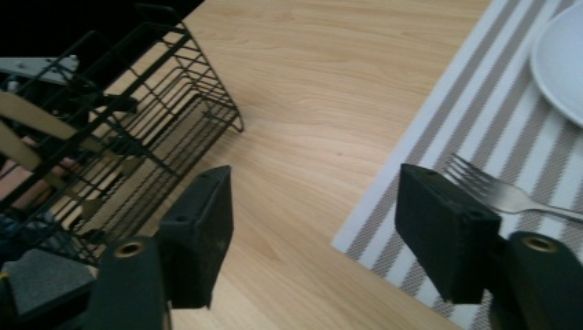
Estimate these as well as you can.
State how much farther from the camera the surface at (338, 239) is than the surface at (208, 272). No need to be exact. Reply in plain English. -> About 0.17 m.
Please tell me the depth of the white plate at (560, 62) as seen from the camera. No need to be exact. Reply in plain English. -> It's about 0.26 m away.
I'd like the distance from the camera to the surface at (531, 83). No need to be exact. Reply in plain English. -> I'd estimate 0.26 m.
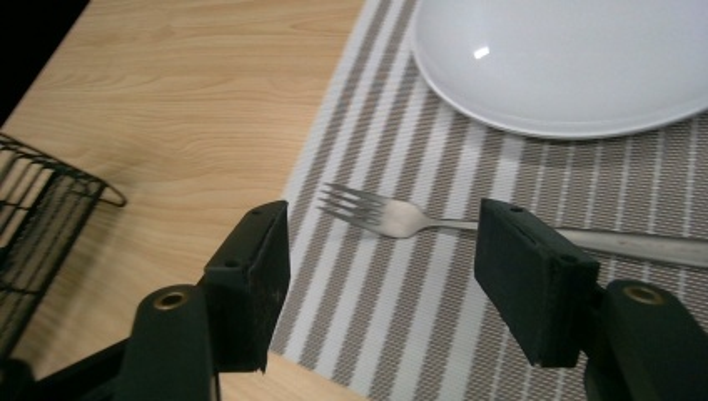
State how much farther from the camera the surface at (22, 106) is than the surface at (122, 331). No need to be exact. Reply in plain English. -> About 0.22 m.
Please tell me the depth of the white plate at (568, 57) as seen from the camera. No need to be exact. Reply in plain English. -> It's about 0.22 m away.
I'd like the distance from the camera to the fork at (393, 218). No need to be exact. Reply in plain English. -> I'd estimate 0.22 m.
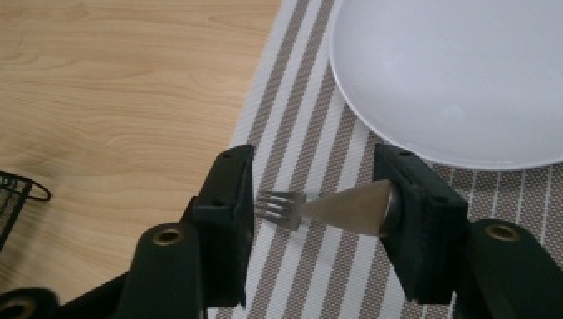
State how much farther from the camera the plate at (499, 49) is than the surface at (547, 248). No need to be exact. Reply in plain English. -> About 0.04 m.
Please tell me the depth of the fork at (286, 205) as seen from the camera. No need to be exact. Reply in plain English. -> It's about 0.26 m away.
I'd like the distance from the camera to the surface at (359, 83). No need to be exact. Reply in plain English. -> I'd estimate 0.25 m.
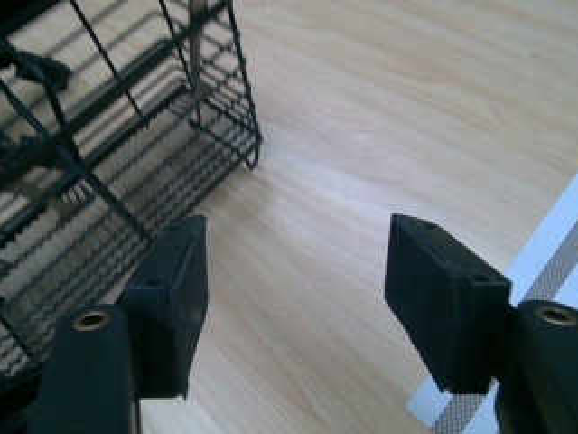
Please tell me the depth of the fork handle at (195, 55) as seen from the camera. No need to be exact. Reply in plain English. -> It's about 0.23 m away.
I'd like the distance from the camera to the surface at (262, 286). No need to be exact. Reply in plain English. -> I'd estimate 0.23 m.
